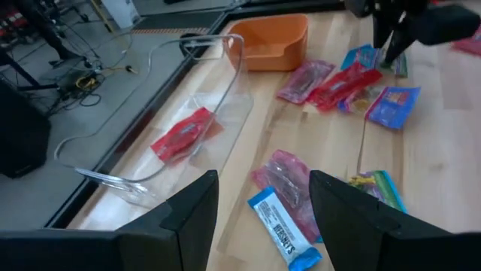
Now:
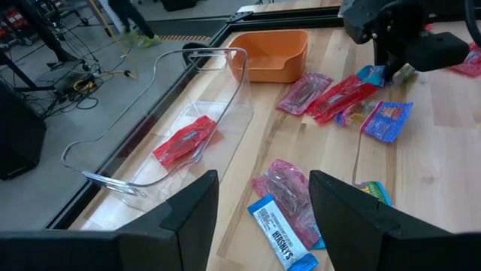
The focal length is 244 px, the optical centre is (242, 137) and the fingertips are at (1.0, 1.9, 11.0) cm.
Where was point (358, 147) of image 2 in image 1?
[362, 135]
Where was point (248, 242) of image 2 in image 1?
[249, 236]
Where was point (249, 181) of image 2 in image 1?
[249, 173]
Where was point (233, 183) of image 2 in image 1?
[232, 176]
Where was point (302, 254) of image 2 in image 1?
[304, 247]
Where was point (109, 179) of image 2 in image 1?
[105, 176]
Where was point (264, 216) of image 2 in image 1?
[264, 209]
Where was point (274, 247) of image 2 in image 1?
[276, 241]
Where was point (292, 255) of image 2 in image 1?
[295, 249]
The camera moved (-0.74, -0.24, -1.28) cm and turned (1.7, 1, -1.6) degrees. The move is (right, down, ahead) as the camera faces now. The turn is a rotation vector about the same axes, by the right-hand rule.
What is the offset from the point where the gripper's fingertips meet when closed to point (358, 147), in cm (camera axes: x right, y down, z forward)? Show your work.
Same point in image 1: (362, 135)
Lens distortion: small
Corrected for the turn = (362, 135) rotated by (-1.7, -1, 1.6) degrees = (357, 145)
Shift in y = 145 − 147 = -2 px, too small to triangulate
Depth by eye ≈ 32.7 cm
Right of the camera = (x − centre x) × depth ÷ focal length = (358 − 242) × 32.7 ÷ 244 = 15.5 cm
Down from the camera = (y − centre y) × depth ÷ focal length = (147 − 137) × 32.7 ÷ 244 = 1.3 cm
From the fingertips = (right, down, depth) − fingertips = (15.5, 1.3, 32.7) − (1.0, 1.9, 11.0) = (14.5, -0.6, 21.7) cm
If I closed now, would that point be between the fingertips? no
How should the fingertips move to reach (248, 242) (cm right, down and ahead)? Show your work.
Same point in image 1: (249, 236)
Lens distortion: small
Corrected for the turn = (249, 236) rotated by (-1.7, -1, 1.6) degrees = (242, 245)
Shift in x = 242 − 248 = -6 px, too small to triangulate
Depth by eye ≈ 27.5 cm
Right of the camera = (x − centre x) × depth ÷ focal length = (248 − 242) × 27.5 ÷ 244 = 0.7 cm
Down from the camera = (y − centre y) × depth ÷ focal length = (242 − 137) × 27.5 ÷ 244 = 11.8 cm
From the fingertips = (right, down, depth) − fingertips = (0.7, 11.8, 27.5) − (1.0, 1.9, 11.0) = (-0.3, 9.9, 16.5) cm
If I closed now, would that point be between the fingertips? no
